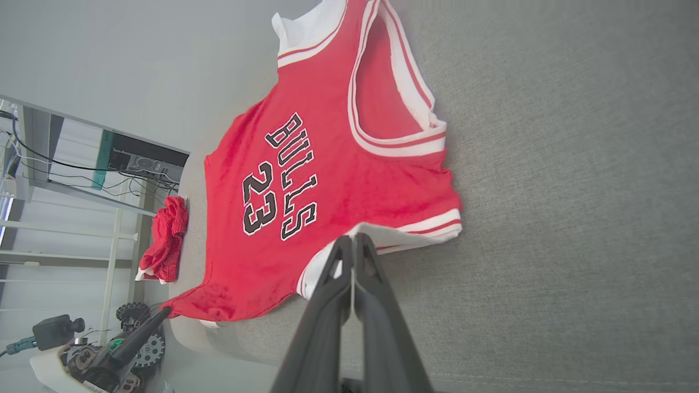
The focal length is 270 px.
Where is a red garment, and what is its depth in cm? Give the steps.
Position in the image: (159, 261)
Opposite edges: (156, 278), (172, 196)
Size in pixels = √((172 - 156)² + (278 - 196)²) = 84 px
Actual size ≈ 18.2 cm
Depth = focal length × actual size / size in pixels = 270 × 18.2 / 84 = 58.5 cm
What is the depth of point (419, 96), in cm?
21.9
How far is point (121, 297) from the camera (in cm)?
219.3
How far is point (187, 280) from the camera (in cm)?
51.8
